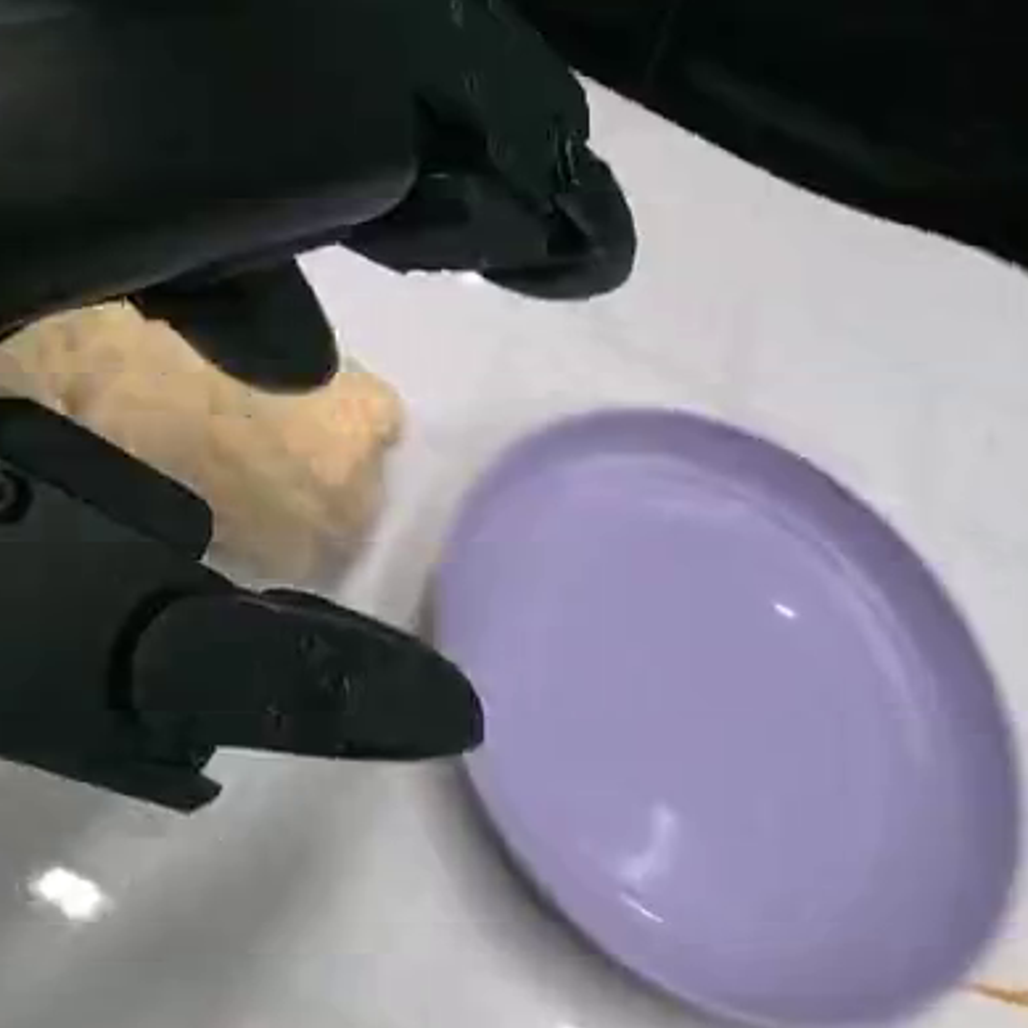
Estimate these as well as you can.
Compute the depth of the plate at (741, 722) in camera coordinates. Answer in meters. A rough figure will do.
0.33 m, roughly.

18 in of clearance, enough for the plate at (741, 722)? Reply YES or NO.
YES.

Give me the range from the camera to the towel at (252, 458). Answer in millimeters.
298 mm or so.

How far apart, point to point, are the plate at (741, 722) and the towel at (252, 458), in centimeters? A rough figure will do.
Around 18 cm.

